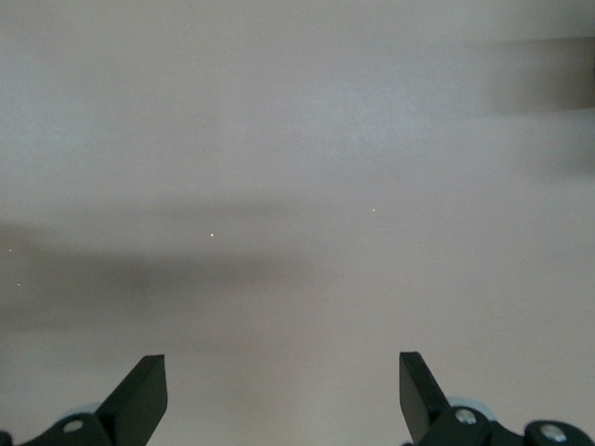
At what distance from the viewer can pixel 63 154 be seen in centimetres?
58.8

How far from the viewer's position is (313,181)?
1.913ft

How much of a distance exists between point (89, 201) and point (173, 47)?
10.16 inches

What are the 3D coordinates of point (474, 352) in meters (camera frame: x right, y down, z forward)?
(0.281, 0.205, 0.621)

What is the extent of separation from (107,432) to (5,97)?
0.633 meters

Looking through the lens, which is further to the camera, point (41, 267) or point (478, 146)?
point (41, 267)

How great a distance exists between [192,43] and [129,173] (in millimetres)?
208

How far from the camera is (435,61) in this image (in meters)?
0.547

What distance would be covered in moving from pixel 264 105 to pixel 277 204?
0.474ft

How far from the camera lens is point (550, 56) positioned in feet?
1.774

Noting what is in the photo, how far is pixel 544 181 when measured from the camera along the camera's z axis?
22.49 inches

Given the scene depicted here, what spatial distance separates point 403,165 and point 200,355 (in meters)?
0.431

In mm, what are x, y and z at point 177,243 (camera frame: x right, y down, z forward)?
(-181, 31, 606)

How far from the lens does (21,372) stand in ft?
2.140

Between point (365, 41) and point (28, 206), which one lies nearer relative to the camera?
point (365, 41)

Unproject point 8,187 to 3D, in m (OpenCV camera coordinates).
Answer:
(-0.431, -0.054, 0.599)

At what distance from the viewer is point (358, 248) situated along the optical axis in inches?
23.55

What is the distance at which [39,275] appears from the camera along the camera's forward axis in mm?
622

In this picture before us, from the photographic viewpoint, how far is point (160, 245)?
608mm

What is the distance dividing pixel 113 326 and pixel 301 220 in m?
0.341

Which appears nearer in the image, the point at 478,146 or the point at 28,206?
the point at 478,146
